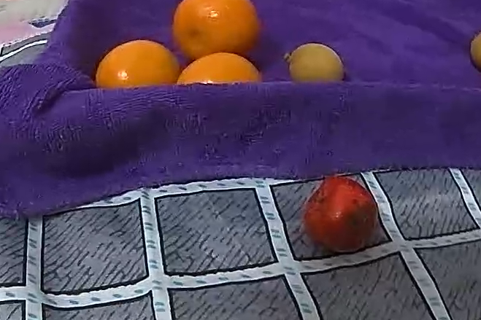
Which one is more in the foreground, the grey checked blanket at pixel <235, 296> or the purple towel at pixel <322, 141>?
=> grey checked blanket
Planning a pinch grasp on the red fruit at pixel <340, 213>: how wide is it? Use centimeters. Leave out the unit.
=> 2.4
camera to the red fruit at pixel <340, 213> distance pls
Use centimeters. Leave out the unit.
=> 13.6
